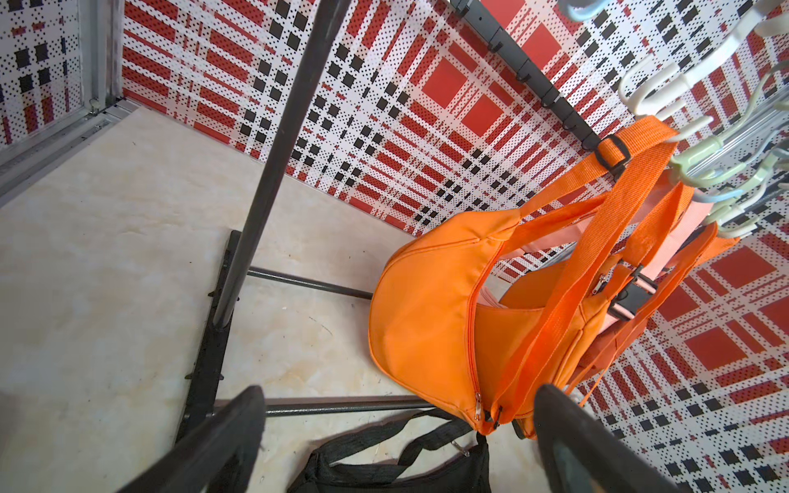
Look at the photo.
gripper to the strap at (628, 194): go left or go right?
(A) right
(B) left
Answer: A
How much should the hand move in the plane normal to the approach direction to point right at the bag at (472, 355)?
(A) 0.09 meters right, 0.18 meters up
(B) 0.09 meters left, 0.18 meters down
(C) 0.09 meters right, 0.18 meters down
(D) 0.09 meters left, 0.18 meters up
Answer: C
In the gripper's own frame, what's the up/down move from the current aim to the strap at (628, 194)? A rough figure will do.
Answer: 0.01 meters up
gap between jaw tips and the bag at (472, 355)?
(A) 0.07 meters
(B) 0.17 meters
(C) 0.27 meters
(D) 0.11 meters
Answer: C
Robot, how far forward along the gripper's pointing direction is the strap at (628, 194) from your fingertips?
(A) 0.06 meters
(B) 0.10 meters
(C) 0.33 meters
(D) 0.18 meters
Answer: D
